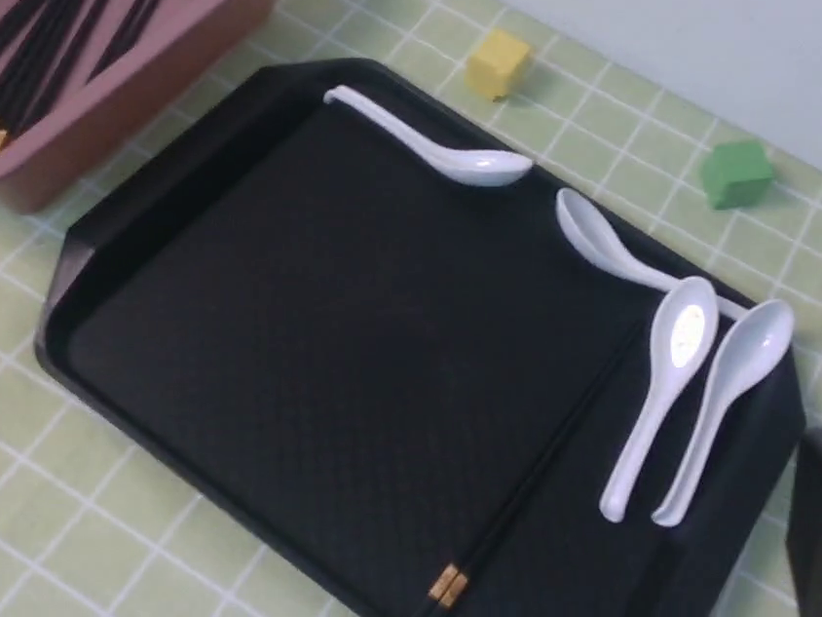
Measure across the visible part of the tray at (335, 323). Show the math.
Real size: about 27.6 cm
Edge pixels: (286, 556), (552, 205)
Size in pixels = sqrt((552 - 286)^2 + (556 - 205)^2) = 440 px
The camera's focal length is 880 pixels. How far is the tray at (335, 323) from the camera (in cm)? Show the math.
Depth = focal length * real size / size in pixels = 880 * 27.6 / 440 = 55.2 cm
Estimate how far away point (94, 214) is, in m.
0.536
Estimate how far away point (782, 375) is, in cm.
55.1
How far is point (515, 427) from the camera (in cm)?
51.9
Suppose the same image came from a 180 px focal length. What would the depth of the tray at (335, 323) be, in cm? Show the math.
Depth = focal length * real size / size in pixels = 180 * 27.6 / 440 = 11.3 cm
